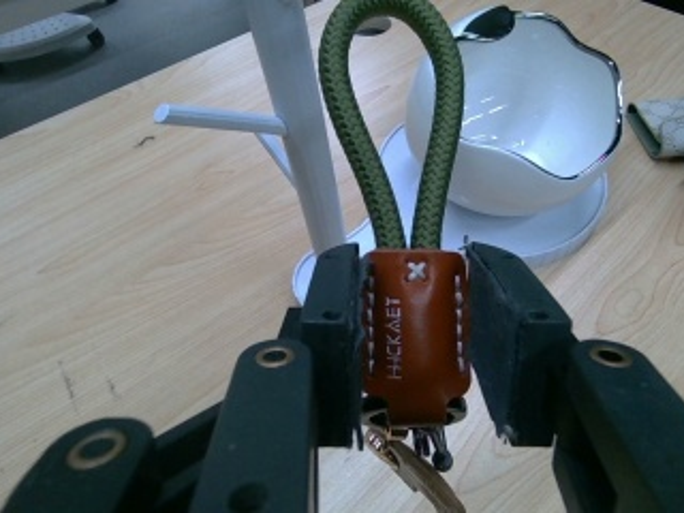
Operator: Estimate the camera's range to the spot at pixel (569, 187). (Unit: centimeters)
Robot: About 25.2cm from the camera.
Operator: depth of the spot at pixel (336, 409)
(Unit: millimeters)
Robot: I'd estimate 77mm.
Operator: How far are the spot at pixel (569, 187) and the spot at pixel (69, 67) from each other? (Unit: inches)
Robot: They're about 75.9in apart.
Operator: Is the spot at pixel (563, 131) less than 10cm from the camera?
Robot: No
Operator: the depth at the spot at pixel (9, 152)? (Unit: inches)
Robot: The camera is 16.8in from the spot at pixel (9, 152).
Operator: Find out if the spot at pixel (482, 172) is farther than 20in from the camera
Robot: No
